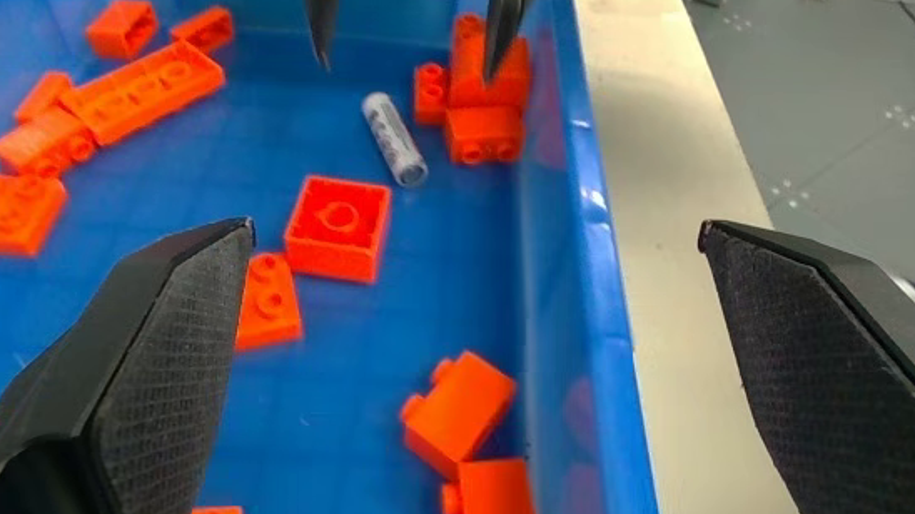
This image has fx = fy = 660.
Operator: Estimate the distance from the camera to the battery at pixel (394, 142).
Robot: Maybe 10.5 in.
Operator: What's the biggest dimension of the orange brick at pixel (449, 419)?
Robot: Best guess, 1.3 in.
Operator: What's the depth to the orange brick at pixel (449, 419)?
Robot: About 7.3 in.
